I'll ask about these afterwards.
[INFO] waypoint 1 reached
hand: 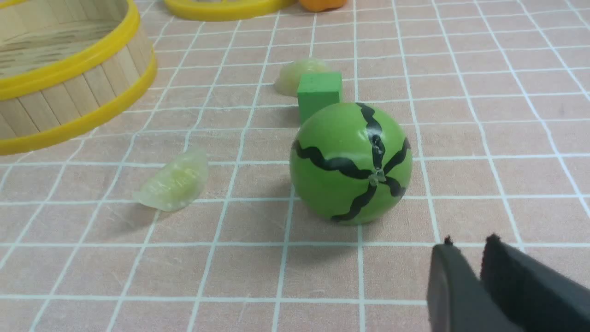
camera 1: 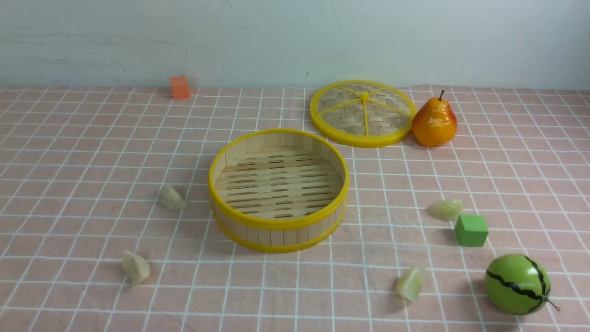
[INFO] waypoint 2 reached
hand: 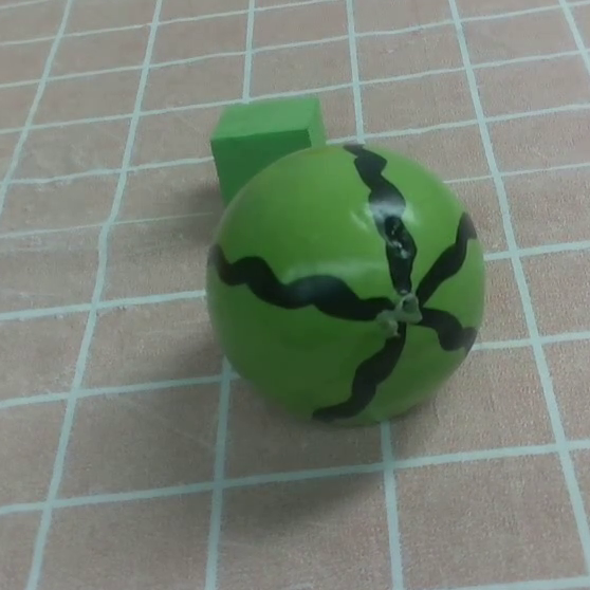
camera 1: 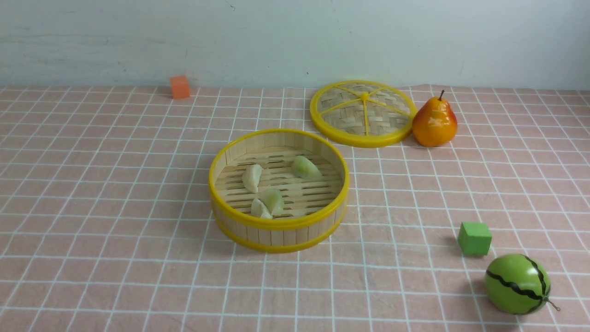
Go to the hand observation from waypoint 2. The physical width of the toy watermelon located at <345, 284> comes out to 73 millimeters.
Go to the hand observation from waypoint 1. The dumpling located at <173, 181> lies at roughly 308 millimeters from the camera.
